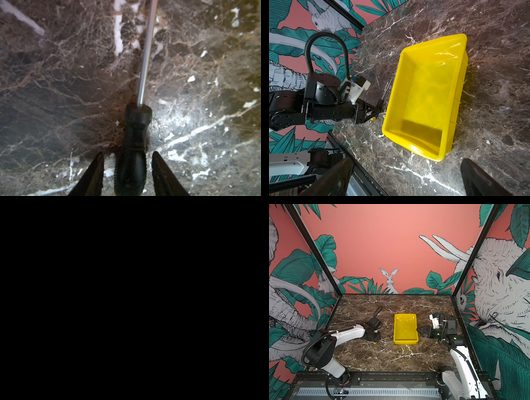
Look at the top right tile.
Prompt: How deep is the bin located at (x=427, y=94) relative to the fingertips, in the gripper's pointing direction in meters? Answer in JSON.
Response: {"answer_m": 0.227}

Prompt: My fingers vs the bin located at (x=427, y=94): how far apart, left to right in meters? Answer in JSON. Use signs: + is right.
Response: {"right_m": 0.069}

